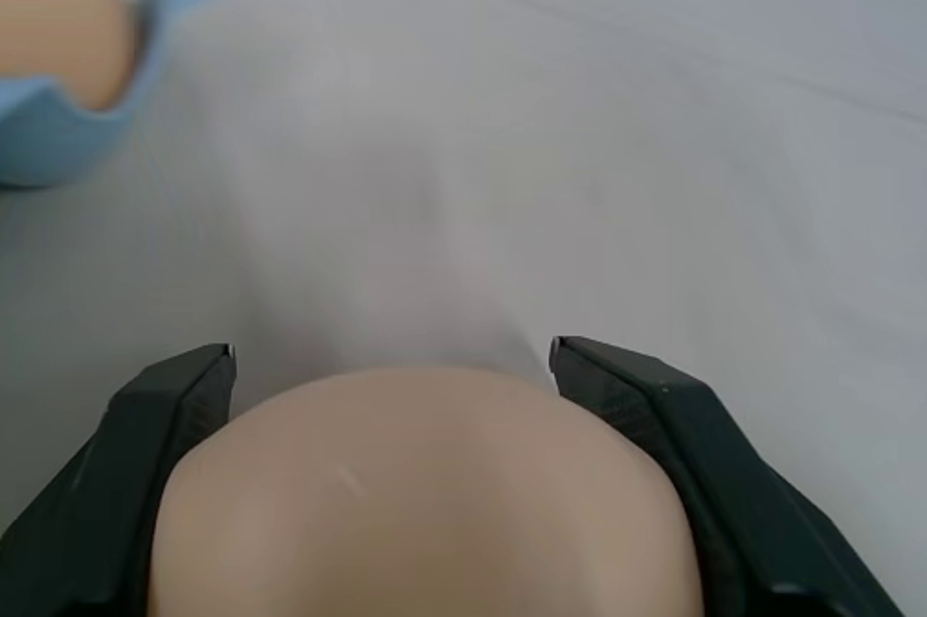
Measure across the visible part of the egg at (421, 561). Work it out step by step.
Actual span ≈ 4.6 cm
Edges: (151, 561), (696, 561)
Span in pixels = 696 - 151 = 545 px
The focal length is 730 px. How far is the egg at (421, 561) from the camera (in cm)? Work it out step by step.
Distance = focal length * actual span / span in pixels = 730 * 4.6 / 545 = 6.2 cm
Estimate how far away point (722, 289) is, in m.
0.129
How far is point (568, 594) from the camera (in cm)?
5.7
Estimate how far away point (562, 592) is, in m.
0.057
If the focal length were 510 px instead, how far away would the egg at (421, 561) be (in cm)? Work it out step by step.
Distance = focal length * actual span / span in pixels = 510 * 4.6 / 545 = 4.3 cm
